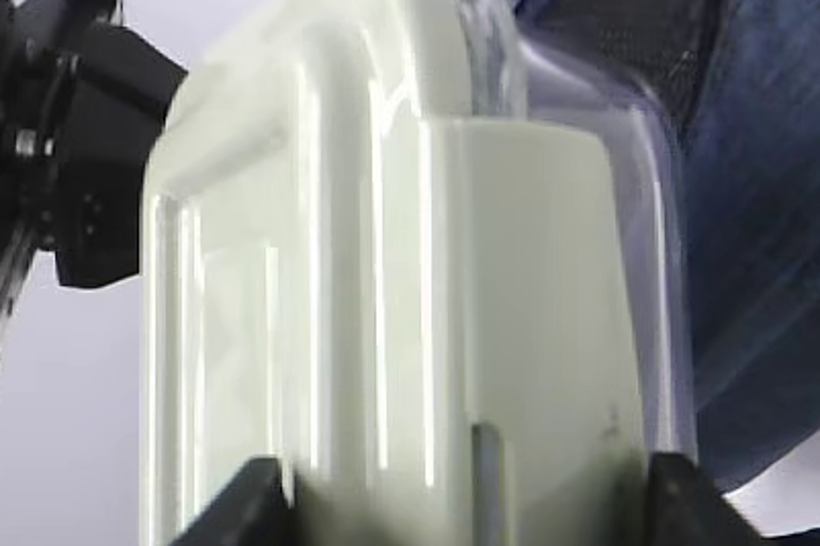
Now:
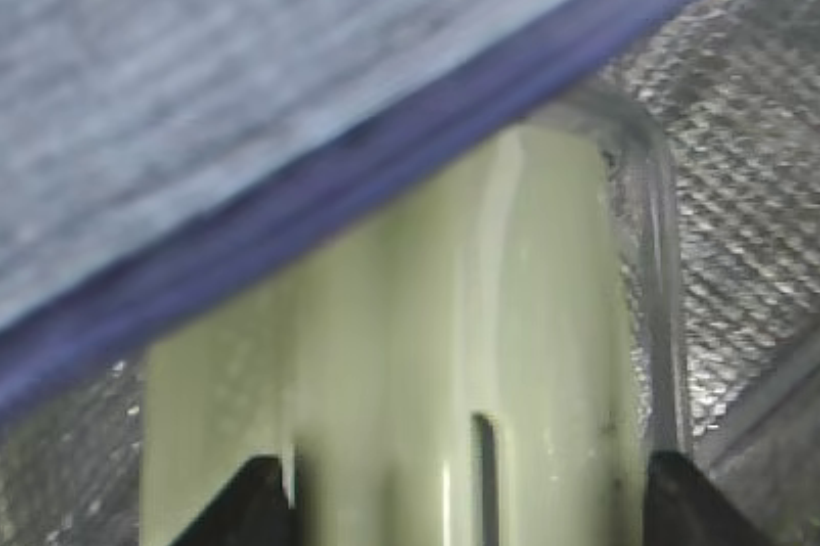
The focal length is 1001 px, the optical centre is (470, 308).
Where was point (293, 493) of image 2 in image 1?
on the gripper
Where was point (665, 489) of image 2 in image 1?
on the gripper
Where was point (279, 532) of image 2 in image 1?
on the gripper
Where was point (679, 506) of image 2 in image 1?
on the gripper
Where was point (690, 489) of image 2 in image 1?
on the gripper
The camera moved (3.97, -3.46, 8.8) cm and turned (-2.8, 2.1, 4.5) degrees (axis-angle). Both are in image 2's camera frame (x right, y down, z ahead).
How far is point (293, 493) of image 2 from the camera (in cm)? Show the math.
Same point in image 1: it moves with the camera, so can't triangulate
Depth ≈ 11.1 cm
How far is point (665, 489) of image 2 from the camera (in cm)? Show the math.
Same point in image 1: it moves with the camera, so can't triangulate
Depth ≈ 10.6 cm
